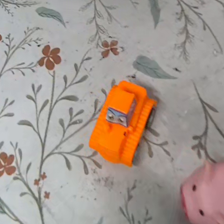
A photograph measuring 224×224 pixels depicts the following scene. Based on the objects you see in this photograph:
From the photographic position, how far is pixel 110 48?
0.747 feet

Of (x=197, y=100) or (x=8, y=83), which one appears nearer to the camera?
(x=197, y=100)

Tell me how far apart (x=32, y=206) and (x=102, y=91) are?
8.1 cm

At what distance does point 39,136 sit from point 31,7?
10.4 centimetres

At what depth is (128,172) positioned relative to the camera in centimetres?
20.0

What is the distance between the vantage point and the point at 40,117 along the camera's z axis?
0.220 metres

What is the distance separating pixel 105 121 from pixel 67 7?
0.353ft

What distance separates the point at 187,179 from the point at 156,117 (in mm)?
44

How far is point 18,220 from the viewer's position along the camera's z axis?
0.201 metres

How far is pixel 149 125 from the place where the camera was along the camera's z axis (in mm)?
205

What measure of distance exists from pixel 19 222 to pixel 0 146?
49 mm

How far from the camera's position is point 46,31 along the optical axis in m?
0.241

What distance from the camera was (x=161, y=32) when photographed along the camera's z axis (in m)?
0.225

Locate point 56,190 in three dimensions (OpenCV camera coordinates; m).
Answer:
(-0.035, 0.044, 0.204)

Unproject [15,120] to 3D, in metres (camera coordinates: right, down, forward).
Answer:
(-0.068, 0.004, 0.222)

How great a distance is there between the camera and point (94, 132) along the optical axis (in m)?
0.194

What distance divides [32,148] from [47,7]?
0.108 metres

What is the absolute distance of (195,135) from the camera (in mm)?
200

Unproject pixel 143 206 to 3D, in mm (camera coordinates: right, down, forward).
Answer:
(18, 50, 193)
